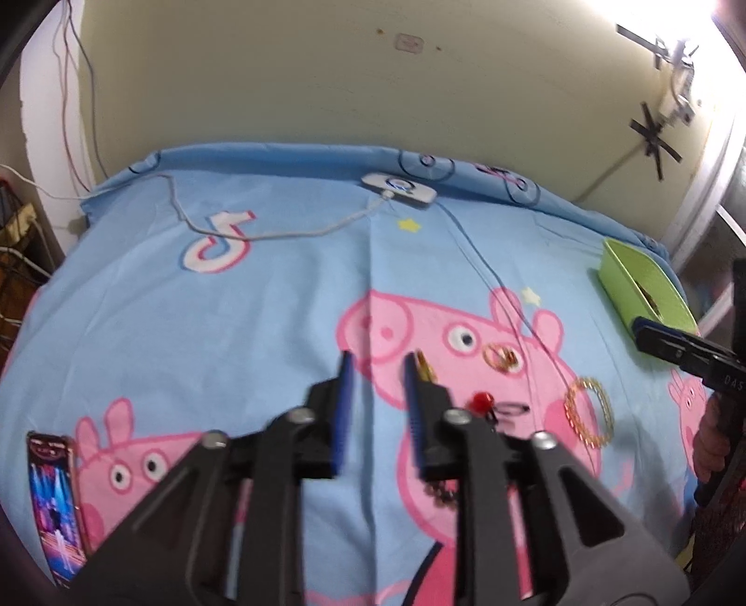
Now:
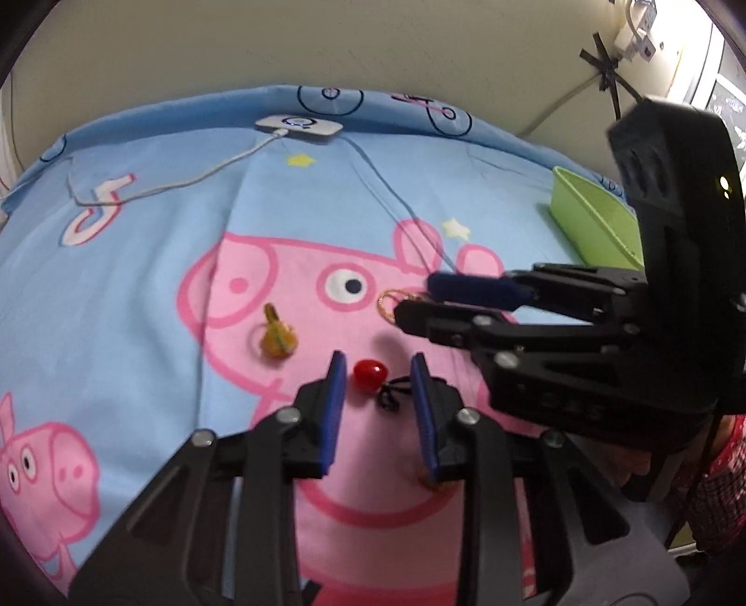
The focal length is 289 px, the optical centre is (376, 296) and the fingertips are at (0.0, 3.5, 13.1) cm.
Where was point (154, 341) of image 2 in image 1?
[325, 374]
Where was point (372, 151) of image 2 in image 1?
[464, 219]
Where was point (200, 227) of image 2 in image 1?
[343, 281]
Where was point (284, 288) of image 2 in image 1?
[420, 337]
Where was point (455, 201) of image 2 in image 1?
[528, 269]
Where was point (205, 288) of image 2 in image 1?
[361, 333]
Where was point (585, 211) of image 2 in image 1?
[625, 278]
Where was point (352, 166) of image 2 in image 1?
[450, 234]
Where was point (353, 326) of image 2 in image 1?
[470, 369]
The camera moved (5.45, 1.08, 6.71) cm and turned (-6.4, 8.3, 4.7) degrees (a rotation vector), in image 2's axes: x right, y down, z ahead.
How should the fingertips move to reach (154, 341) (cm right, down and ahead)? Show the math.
Match in image 1: (325, 374)
Lens distortion: too large to triangulate
Depth by eye ≈ 11.3 cm
Right of the camera ≈ -11.3 cm
Down from the camera ≈ 2.3 cm
From the fingertips = (right, down, depth) - fingertips = (-11.3, 2.3, 11.3) - (0.0, 3.5, 13.1) = (-11.3, -1.2, -1.8) cm
If I closed now, would that point be between the fingertips? no
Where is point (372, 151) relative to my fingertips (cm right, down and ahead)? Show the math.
Match in image 1: (464, 219)
Lens distortion: too large to triangulate
Depth by eye ≈ 27.6 cm
Right of the camera ≈ -0.4 cm
Down from the camera ≈ -15.2 cm
From the fingertips = (right, down, depth) - fingertips = (-0.4, -15.2, 27.6) - (0.0, 3.5, 13.1) = (-0.4, -18.7, 14.5) cm
If I closed now, would that point be between the fingertips? no
